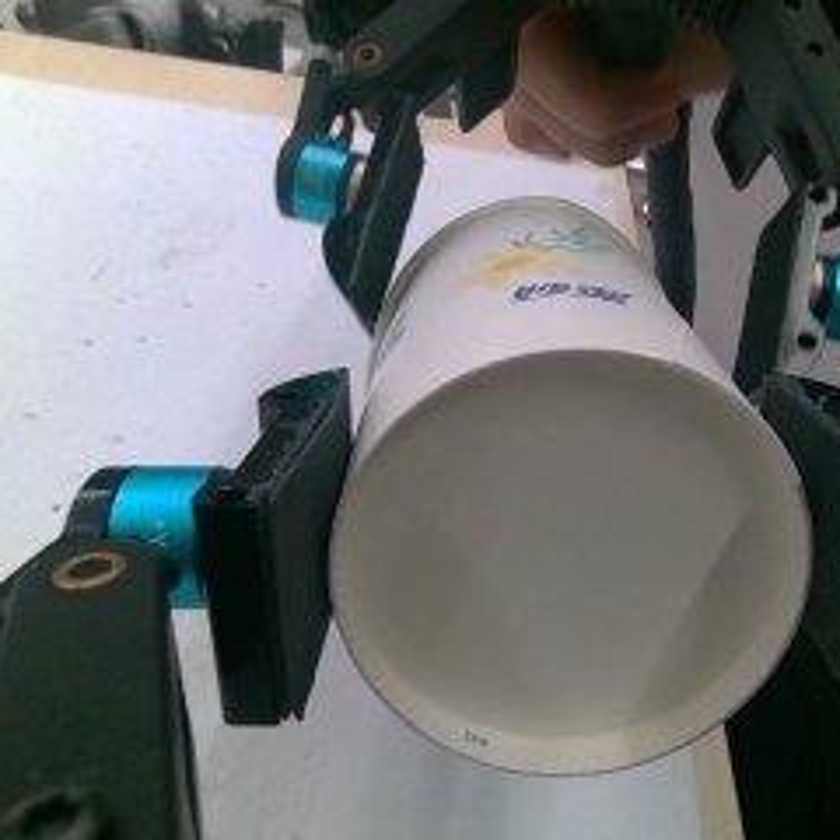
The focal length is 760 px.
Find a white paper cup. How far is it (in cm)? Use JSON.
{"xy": [572, 533], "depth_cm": 8.3}
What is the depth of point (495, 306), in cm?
9.1
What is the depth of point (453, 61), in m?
0.148
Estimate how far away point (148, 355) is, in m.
0.293
